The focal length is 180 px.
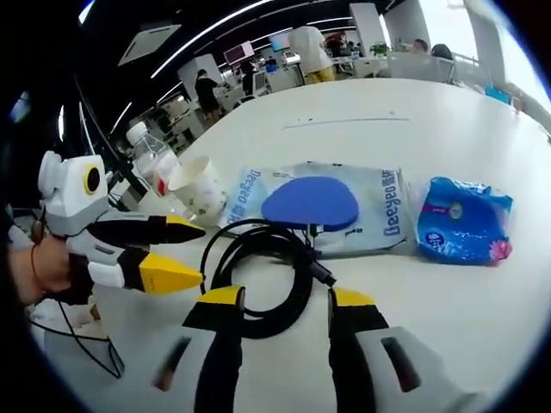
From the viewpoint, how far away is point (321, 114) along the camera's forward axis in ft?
1.36

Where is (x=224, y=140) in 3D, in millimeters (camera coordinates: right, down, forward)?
(-182, -210, 507)

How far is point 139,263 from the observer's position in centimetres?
8.3

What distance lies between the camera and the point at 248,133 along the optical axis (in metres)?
0.47

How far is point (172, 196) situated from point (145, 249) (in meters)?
0.10

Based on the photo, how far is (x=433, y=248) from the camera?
0.378ft

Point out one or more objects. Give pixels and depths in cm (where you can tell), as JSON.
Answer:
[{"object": "cup", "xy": [200, 189], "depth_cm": 19.3}, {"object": "table", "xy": [448, 103]}, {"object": "cable", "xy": [258, 275]}, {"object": "long white strip", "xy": [344, 123], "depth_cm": 33.9}]

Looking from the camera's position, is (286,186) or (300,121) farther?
(300,121)

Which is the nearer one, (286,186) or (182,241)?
(182,241)

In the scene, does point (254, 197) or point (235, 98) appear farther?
point (235, 98)

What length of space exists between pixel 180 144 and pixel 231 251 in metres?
5.00

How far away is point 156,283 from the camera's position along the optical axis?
85 millimetres

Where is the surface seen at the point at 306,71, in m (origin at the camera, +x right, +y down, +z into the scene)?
(0.320, -1.917, 1.992)

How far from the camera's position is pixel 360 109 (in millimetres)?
377

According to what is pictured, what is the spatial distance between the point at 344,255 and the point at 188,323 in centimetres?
13.7

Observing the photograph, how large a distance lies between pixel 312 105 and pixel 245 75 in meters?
2.70

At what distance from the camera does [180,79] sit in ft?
12.34

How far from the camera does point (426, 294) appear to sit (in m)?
0.10
